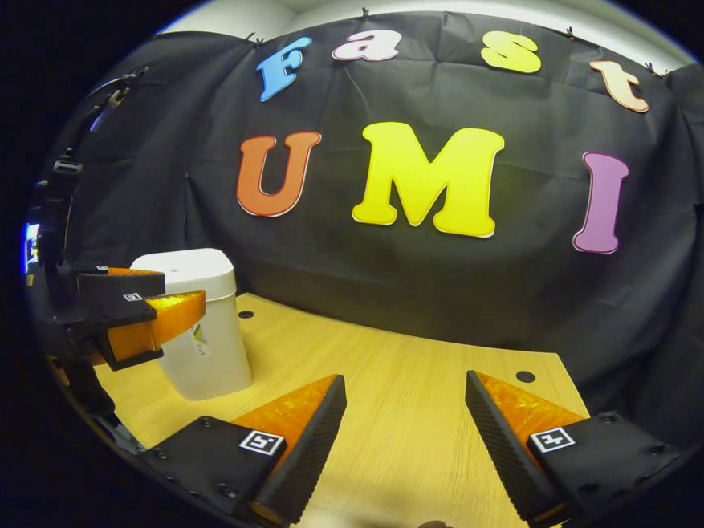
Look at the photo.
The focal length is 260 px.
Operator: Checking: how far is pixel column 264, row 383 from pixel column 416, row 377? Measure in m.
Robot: approximately 0.338 m
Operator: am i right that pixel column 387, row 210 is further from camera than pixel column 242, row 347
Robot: yes
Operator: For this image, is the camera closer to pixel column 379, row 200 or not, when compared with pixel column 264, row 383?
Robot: no
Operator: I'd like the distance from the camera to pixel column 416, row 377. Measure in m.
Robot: approximately 0.513 m
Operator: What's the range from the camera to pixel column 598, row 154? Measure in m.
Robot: approximately 0.384 m
